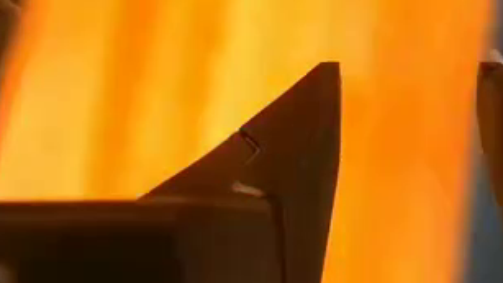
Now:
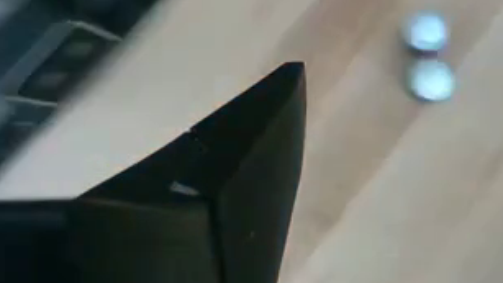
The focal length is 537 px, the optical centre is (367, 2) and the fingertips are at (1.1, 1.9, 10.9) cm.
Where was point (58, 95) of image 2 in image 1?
out of view
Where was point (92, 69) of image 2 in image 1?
[12, 40]
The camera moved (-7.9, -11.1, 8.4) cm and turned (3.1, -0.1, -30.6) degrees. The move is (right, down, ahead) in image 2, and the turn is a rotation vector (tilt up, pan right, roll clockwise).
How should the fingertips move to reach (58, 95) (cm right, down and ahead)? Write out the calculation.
Match in image 1: out of view, so can't triangulate
Estimated depth ≈ 24.9 cm
Right of the camera ≈ -14.5 cm
Down from the camera ≈ 4.4 cm
Offset = (right, down, depth) − fingertips = (-14.5, 4.4, 24.9) − (1.1, 1.9, 10.9) = (-15.6, 2.5, 14.0) cm
Would closing now pinch that exact spot? no
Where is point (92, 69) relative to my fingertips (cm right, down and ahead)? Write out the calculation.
Match in image 1: (12, 40)
Lens distortion: small
With the camera's turn undone = (12, 40) rotated by (-3.1, 0.1, 30.6) degrees = (37, -117)
Parallax in y = -117 − 69 = -186 px
Pixels from centre = -117 − 2 = -119 px
Depth = (focal length × move down − pixels from centre × move ahead) ÷ parallax = (537 × (-11.1) − (-119) × 8.4) ÷ (-186) = (-5960.7 − (-999.6)) ÷ (-186) = -4961.1 ÷ (-186) = 26.7 cm
Right of the camera = (x − centre x) × depth ÷ focal length = (92 − 367) × 26.7 ÷ 537 = -13.7 cm
Down from the camera = (y − centre y) × depth ÷ focal length = (69 − 2) × 26.7 ÷ 537 = 3.3 cm
Offset = (right, down, depth) − fingertips = (-13.7, 3.3, 26.7) − (1.1, 1.9, 10.9) = (-14.8, 1.4, 15.8) cm
Would closing now pinch that exact spot? no
